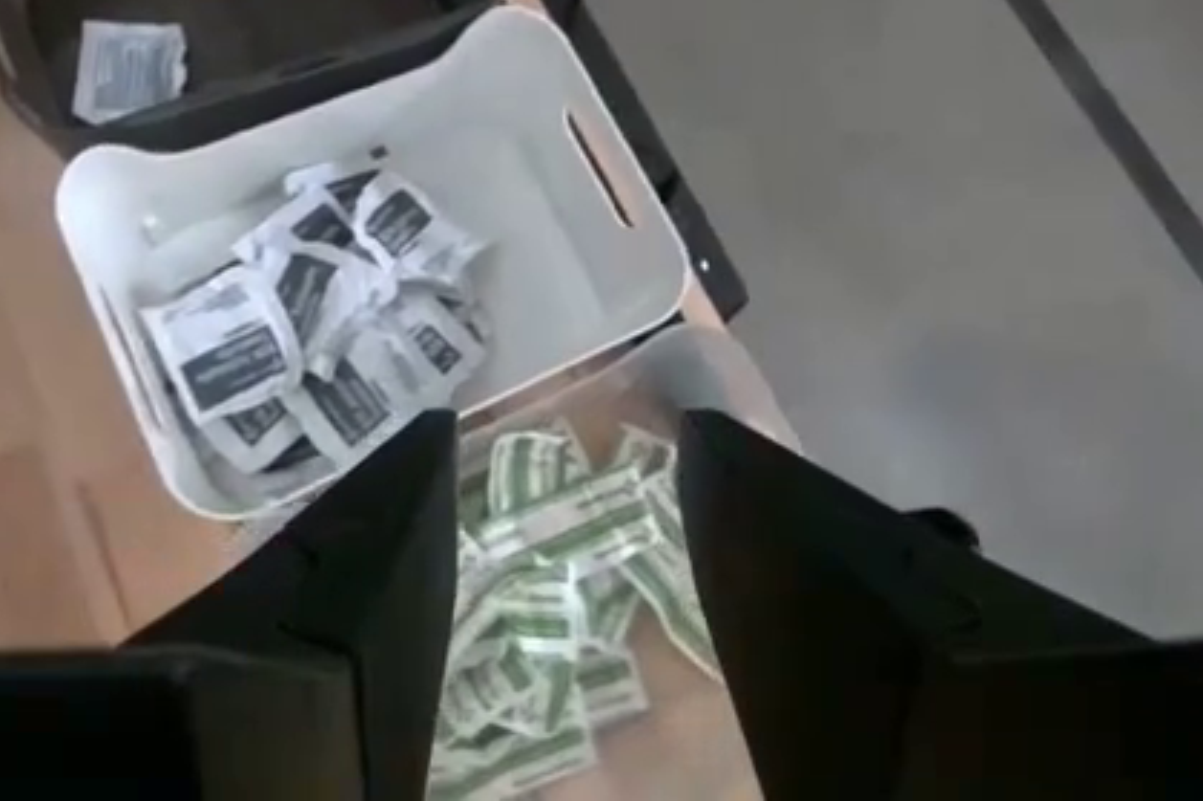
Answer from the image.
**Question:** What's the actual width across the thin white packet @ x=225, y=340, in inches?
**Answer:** 1.9 in

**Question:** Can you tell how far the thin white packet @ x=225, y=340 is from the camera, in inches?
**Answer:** 13.8 in

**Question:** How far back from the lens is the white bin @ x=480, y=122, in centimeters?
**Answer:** 41.8 cm

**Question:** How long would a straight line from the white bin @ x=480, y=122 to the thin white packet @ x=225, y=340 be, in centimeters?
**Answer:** 15.0 cm

